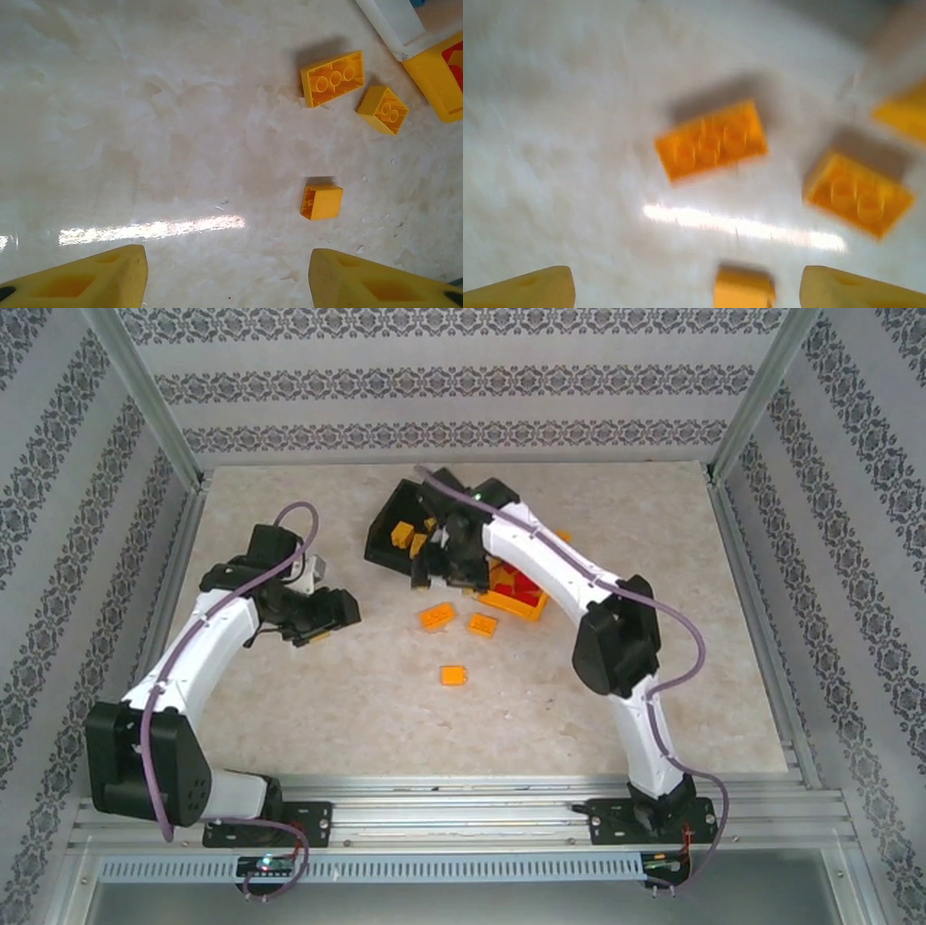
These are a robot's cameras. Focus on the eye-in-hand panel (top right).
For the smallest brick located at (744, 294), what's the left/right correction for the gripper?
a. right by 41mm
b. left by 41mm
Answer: a
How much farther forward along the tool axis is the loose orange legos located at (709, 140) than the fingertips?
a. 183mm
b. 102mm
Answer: b
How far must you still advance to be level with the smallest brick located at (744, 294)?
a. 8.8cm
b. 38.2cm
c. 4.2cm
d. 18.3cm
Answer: a
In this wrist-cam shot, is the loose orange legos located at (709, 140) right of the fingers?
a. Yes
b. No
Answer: a
